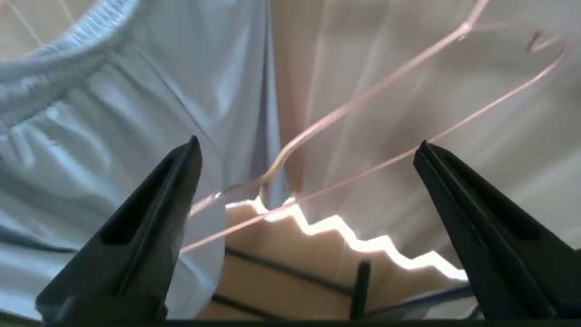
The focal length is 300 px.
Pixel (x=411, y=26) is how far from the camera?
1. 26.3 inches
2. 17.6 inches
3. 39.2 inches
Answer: 2.
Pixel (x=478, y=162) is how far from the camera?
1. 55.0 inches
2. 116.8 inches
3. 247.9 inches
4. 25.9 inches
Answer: 4.
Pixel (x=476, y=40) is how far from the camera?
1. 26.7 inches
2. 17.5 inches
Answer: 2.
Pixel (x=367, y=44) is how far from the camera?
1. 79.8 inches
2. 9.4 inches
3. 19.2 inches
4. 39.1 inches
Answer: 3.
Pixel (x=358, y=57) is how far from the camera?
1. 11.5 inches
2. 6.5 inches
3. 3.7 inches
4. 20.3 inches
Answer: 4.
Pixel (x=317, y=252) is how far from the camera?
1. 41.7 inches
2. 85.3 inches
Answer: 1.
